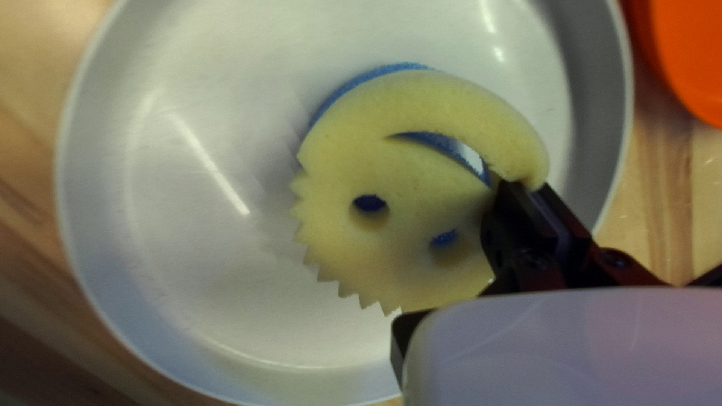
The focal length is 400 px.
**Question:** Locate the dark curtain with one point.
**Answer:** I can't see the dark curtain here.

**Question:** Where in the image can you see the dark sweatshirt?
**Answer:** This photo doesn't show any dark sweatshirt.

**Question:** What's the distance from my viewpoint to the sponge at (406,165)? Report lengths in millimeters.
**Answer:** around 142 millimeters

**Question:** Locate a plate and estimate the distance from the camera (millimeters).
**Answer:** (188,301), 194 millimeters

